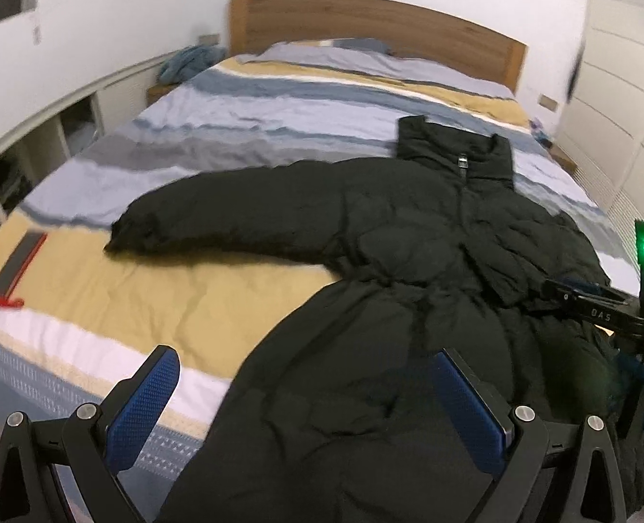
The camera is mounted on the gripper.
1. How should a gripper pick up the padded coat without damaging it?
Pinch a fabric fold gently and lift slowly
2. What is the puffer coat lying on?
The puffer coat is lying on the bed.
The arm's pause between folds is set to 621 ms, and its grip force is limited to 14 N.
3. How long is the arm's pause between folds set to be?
The pause between folds is set to 621 ms.
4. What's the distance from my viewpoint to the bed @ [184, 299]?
The depth of the bed @ [184, 299] is 33.2 centimetres.
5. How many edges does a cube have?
Twelve edges
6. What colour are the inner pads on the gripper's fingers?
Dark blue
